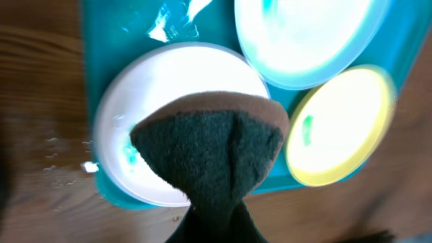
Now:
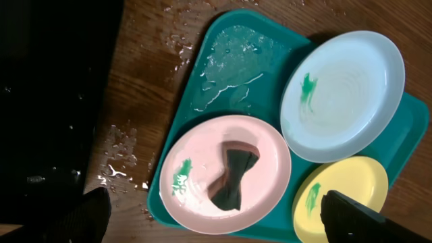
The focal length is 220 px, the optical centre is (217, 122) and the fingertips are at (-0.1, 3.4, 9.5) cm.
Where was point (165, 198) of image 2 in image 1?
[121, 178]
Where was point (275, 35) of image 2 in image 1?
out of view
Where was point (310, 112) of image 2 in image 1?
[280, 26]
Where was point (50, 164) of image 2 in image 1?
out of view
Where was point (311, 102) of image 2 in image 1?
[278, 11]
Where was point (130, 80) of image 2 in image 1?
[4, 33]
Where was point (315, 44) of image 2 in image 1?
out of view
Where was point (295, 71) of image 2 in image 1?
out of view
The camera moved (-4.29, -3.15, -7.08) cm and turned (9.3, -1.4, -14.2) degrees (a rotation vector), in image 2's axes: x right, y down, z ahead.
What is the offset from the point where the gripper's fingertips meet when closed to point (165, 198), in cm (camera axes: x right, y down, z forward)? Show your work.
Match in image 1: (121, 178)
Lens distortion: small
Corrected for the turn = (121, 178) rotated by (-9.3, 1.4, 14.2) degrees = (107, 190)
Shift in x = 107 - 165 = -58 px
Pixels from centre = 107 - 217 = -110 px
Depth = (focal length * move right - pixels from centre * move ahead) / shift = (220 * (-4.29) - (-110) * (-7.08)) / (-58) = (-943.8 - 778.8) / (-58) = -1722.6 / (-58) = 29.7 cm
Right of the camera = (x - centre x) * depth / focal length = (165 - 217) * 29.7 / 220 = -7.0 cm
Down from the camera = (y - centre y) * depth / focal length = (198 - 122) * 29.7 / 220 = 10.3 cm
From the fingertips = (right, down, depth) - fingertips = (-7.0, 10.3, 29.7) - (-0.1, 3.4, 9.5) = (-6.9, 6.9, 20.2) cm
Between the fingers? no
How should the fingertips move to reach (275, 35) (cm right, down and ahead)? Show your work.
Match in image 1: out of view, so can't triangulate
Depth by eye: about 27.1 cm
Right of the camera: about 7.3 cm
Down from the camera: about -10.8 cm
From the fingertips = (right, down, depth) - fingertips = (7.3, -10.8, 27.1) - (-0.1, 3.4, 9.5) = (7.4, -14.2, 17.6) cm
Between the fingers? no
